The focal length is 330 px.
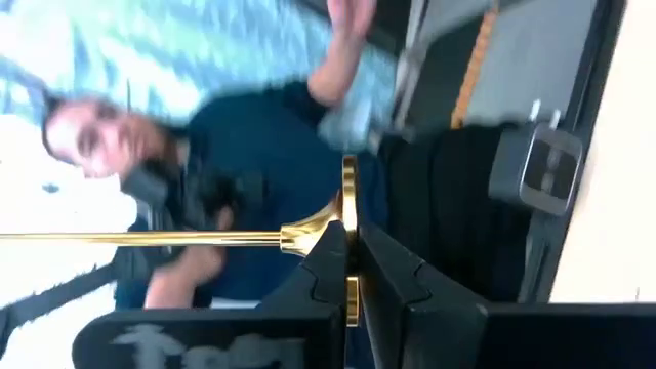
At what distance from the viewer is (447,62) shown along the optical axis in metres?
1.796

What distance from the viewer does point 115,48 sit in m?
1.520

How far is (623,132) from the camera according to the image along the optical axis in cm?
20.4

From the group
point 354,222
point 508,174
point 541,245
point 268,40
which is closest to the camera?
point 354,222

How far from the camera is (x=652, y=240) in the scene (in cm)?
17.7

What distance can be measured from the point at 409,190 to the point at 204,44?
1488 mm

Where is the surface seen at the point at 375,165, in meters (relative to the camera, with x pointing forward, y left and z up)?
(0.646, -0.095, 0.032)

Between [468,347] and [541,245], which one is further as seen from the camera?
[541,245]

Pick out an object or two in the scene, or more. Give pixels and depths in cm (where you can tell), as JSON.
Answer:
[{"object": "stem", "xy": [155, 238], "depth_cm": 12.2}, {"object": "person", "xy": [237, 174]}]

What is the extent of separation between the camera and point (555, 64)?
120.1 centimetres

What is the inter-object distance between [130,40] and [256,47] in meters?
0.590

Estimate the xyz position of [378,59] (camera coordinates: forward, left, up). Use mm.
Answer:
(2086, -327, 764)

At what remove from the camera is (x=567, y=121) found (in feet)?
0.765

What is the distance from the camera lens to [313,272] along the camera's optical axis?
0.071 metres

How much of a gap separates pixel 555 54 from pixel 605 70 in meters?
1.244

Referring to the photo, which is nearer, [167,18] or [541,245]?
[541,245]

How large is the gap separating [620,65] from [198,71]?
1.736 m

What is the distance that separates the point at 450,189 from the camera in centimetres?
52.6
